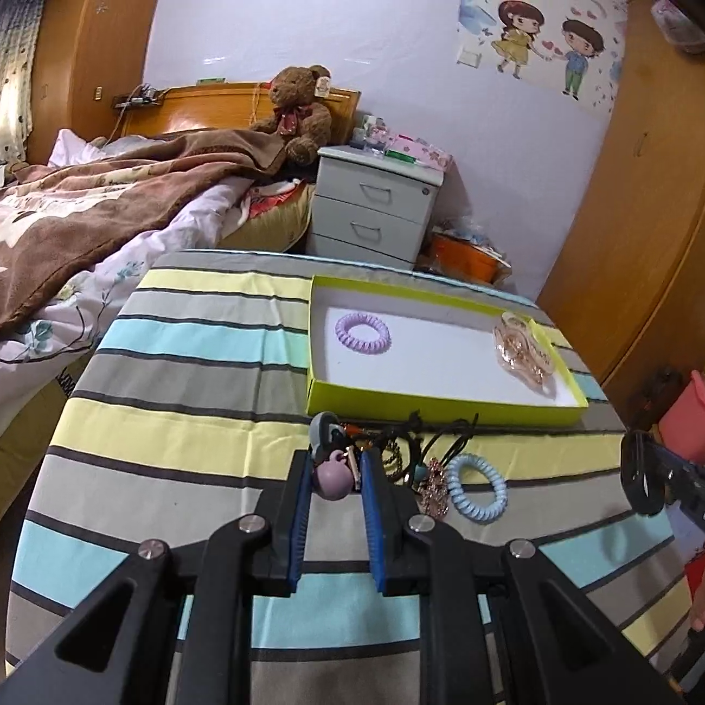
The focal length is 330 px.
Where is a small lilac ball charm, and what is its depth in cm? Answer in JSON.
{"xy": [334, 480], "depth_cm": 12.0}
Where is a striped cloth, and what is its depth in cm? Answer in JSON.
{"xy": [184, 417], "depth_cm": 21.5}
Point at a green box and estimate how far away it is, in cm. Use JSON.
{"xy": [350, 402], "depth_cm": 22.8}
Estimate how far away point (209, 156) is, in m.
0.811
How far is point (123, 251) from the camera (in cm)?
46.1
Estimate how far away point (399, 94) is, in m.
1.031
